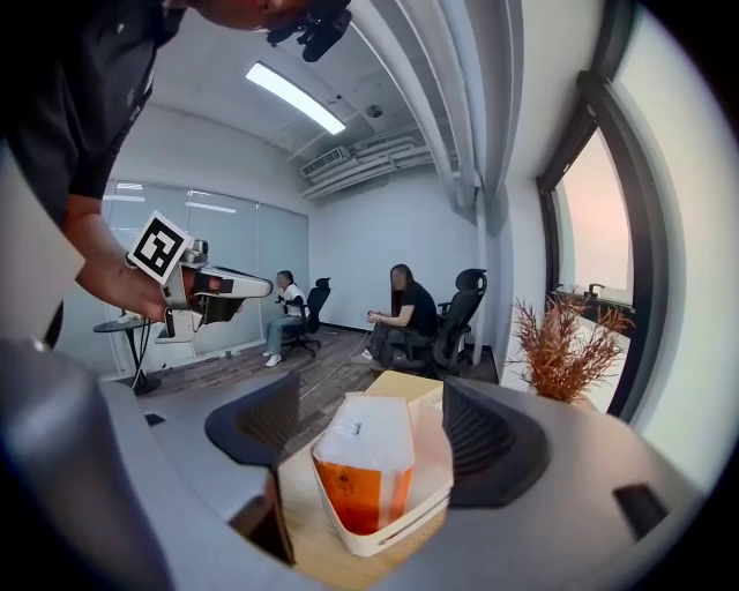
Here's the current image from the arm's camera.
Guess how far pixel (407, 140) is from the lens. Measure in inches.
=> 75.9 inches.
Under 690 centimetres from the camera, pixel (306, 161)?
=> Yes.
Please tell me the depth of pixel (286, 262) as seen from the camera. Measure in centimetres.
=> 308.4 centimetres.
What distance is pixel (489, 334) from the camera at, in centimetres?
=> 212.2 centimetres.
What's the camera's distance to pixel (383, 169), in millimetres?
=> 2331 millimetres.
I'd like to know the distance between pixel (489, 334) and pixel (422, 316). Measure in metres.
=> 1.470 metres.
